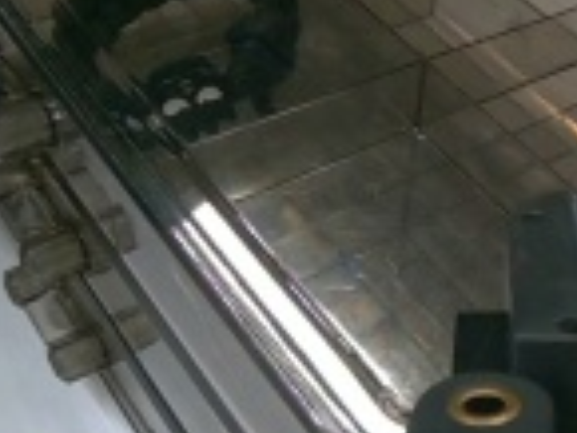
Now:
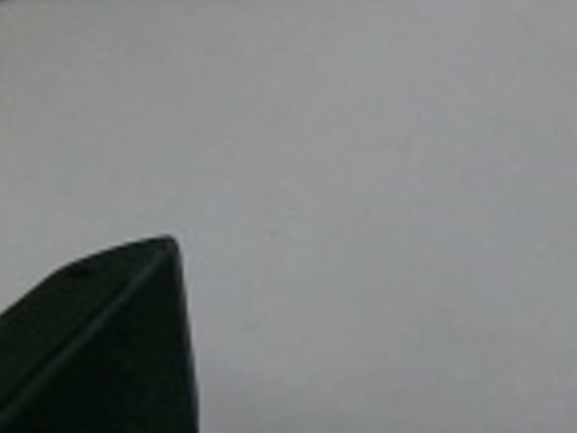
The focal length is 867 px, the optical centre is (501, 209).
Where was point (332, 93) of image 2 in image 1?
out of view
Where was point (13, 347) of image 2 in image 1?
on the gripper
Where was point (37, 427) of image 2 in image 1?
on the gripper
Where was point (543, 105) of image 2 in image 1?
out of view
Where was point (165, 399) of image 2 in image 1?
on the gripper
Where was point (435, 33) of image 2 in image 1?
out of view
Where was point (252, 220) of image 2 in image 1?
out of view
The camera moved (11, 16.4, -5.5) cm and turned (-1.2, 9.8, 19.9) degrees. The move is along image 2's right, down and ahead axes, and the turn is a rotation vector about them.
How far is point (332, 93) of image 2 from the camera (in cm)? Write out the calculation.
Same point in image 1: out of view, so can't triangulate
Depth ≈ 19.5 cm
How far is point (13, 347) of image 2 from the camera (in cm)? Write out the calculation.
Same point in image 1: it moves with the camera, so can't triangulate
Depth ≈ 7.0 cm
